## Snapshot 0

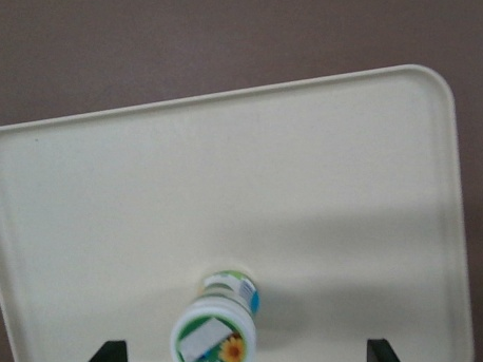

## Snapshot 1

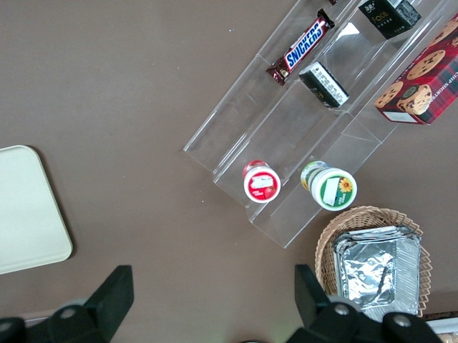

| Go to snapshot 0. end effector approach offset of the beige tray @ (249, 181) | 180 millimetres. |
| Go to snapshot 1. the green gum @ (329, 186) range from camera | 350 millimetres. |
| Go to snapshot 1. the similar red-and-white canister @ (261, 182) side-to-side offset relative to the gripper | Right 52 millimetres. |
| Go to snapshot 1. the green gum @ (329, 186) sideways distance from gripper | Right 132 millimetres. |
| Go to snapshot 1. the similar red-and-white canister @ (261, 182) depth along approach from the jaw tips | 260 millimetres. |
